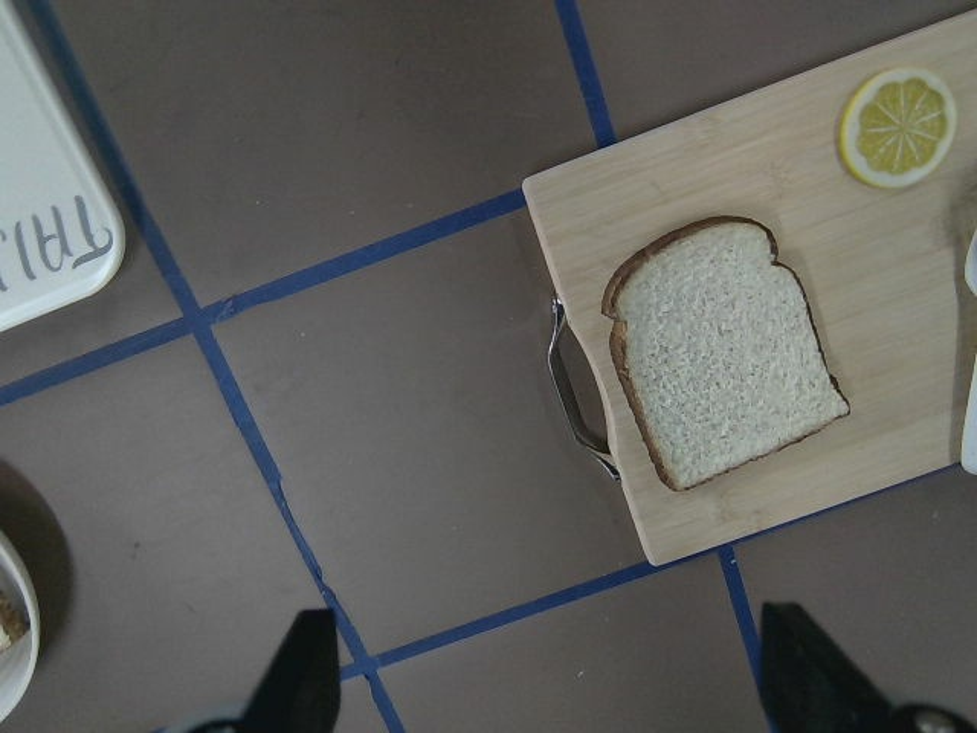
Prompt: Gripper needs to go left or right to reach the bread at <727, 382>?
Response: Right

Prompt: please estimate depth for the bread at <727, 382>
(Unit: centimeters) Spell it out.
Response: Thirty-eight centimetres

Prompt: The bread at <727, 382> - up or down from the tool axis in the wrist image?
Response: Up

